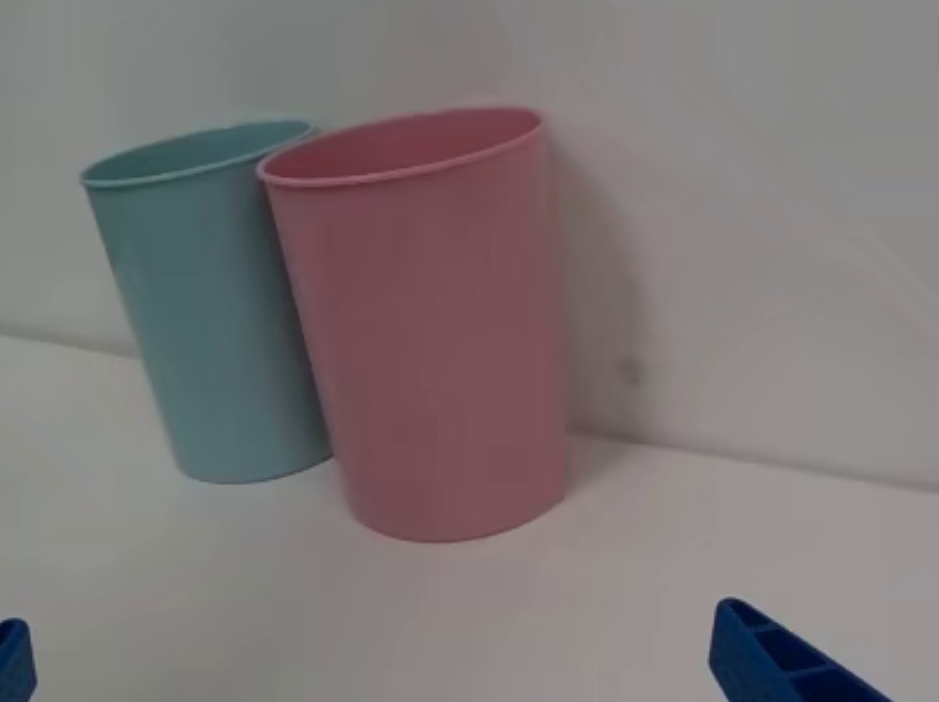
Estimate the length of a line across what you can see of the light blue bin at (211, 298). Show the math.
Real size ≈ 26.3 cm
Edges: (193, 135), (254, 483)
Apparent size = √((254 - 193)² + (483 - 135)²) = 353 px
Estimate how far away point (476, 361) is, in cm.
49.3
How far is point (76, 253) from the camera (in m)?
0.901
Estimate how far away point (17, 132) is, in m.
0.873
